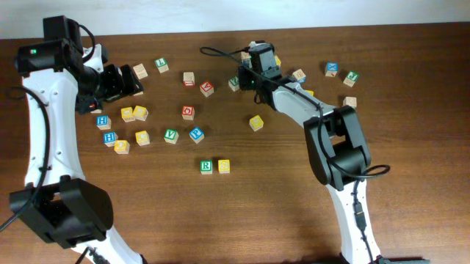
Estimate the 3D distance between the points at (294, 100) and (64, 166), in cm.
43.7
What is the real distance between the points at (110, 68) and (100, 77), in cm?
3.6
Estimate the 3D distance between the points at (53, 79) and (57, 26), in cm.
14.3
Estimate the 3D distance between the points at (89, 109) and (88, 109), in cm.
0.3
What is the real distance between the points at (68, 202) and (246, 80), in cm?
60.1
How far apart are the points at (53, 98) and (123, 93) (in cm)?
20.6
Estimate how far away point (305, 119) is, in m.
0.650
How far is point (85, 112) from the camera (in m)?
0.722
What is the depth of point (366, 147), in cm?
59.7
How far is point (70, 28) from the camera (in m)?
0.609
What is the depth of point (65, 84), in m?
0.507
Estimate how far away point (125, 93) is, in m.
0.697
